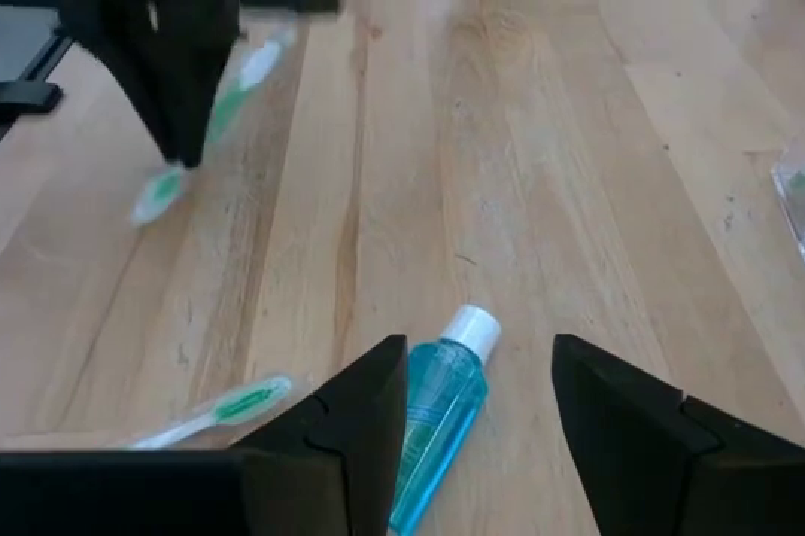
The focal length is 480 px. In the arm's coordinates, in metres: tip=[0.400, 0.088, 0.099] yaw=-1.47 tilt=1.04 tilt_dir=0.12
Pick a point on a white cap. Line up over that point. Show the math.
White cap: at (473, 329)
Spot straight below the gripper: (471, 479)
Gap right in the image: about 0.002 m
Gap up in the image: about 0.053 m
Image right, in the arm's axes = (cos(yaw), sin(yaw)) = (cos(-1.47), sin(-1.47)) = (0.101, -0.995)
Image up, in the arm's axes = (-sin(yaw), cos(yaw)) = (0.995, 0.101)
Move = gap right * image right + gap up * image up = 0.002 * (0.101, -0.995) + 0.053 * (0.995, 0.101) = (0.053, 0.003) m
Goal = tip + move = (0.400, 0.088) + (0.053, 0.003) = (0.453, 0.091) m
Distance to move = sqrt(0.053^2 + 0.003^2) = 0.053 m
Lined up before the move (within 0.02 m)? 0.053 >= 0.02, so no
